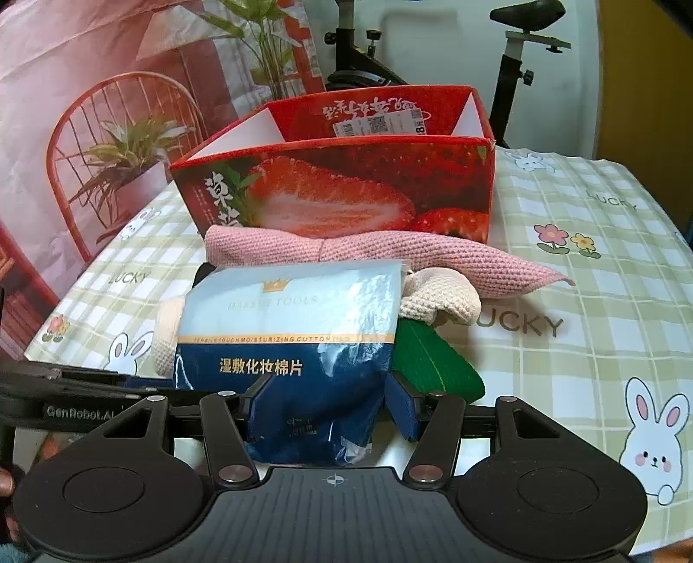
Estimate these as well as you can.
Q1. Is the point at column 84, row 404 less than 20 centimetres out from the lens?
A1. yes

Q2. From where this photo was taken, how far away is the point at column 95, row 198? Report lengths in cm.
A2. It's about 53.6 centimetres away.

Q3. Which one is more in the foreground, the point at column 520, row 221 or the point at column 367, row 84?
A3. The point at column 520, row 221, it seems.

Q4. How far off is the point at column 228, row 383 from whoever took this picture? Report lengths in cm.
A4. Maybe 16.0 centimetres.

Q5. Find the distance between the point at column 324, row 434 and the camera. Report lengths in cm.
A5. Approximately 14.1 centimetres.

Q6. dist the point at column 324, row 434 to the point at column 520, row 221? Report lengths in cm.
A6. It's about 31.2 centimetres.

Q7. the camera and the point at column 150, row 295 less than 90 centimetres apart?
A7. yes

